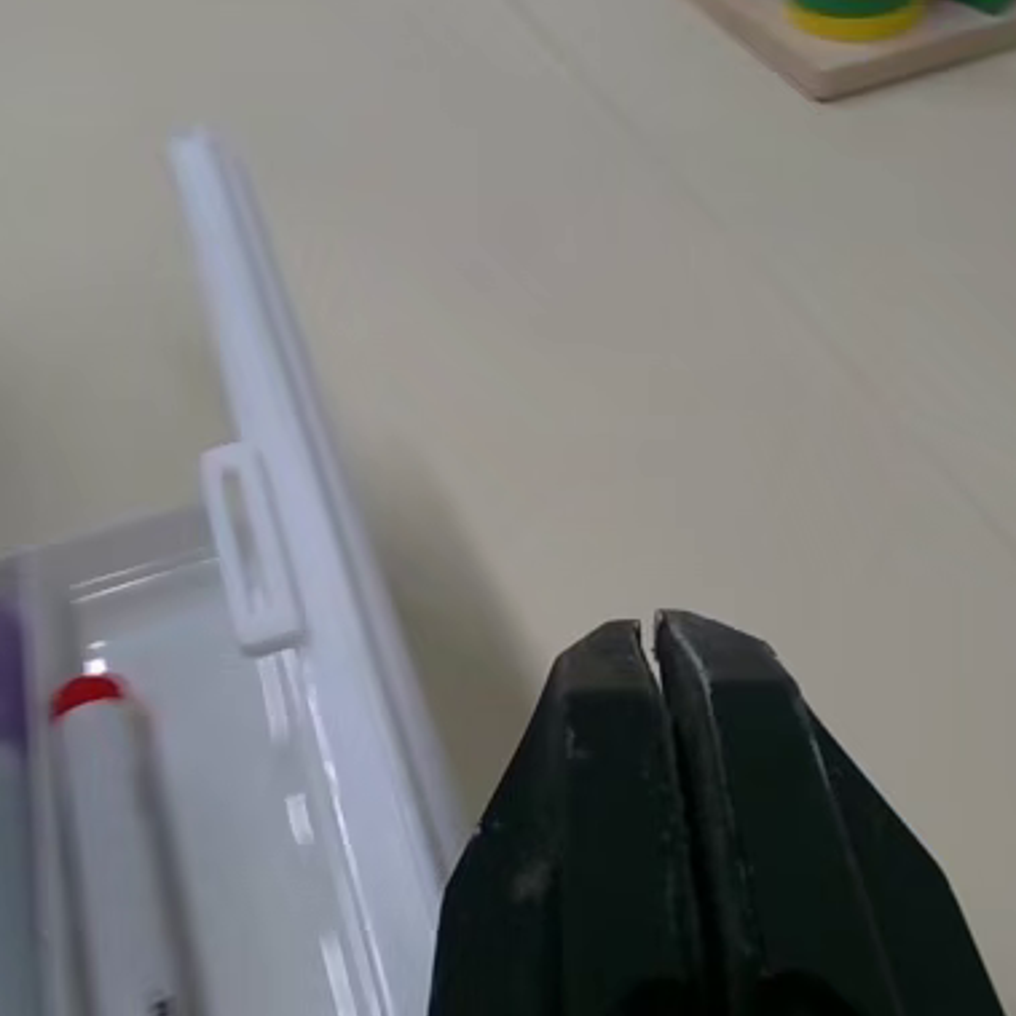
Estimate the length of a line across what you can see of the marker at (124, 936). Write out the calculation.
True span ≈ 1.7 cm
Edges: (85, 944), (179, 926)
Apparent span = √((179 - 85)² + (944 - 926)²) = 96 px
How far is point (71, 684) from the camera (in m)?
0.215
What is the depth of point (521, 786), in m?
0.072
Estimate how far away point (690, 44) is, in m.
0.411
